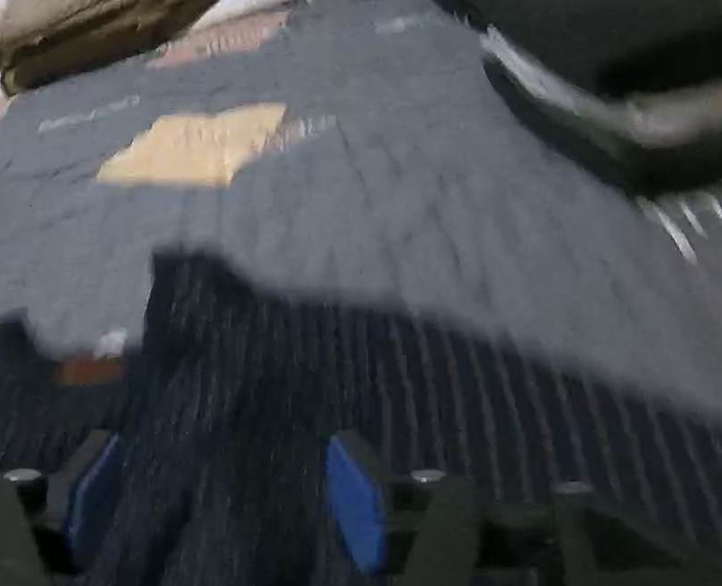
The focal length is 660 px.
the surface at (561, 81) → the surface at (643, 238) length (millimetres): 165
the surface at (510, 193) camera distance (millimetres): 484
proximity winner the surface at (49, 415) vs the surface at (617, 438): surface at (617, 438)
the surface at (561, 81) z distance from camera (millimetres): 501
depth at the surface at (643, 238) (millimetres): 402
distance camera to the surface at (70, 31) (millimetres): 1165
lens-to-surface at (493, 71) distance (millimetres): 686
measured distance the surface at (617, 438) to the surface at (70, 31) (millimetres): 1264
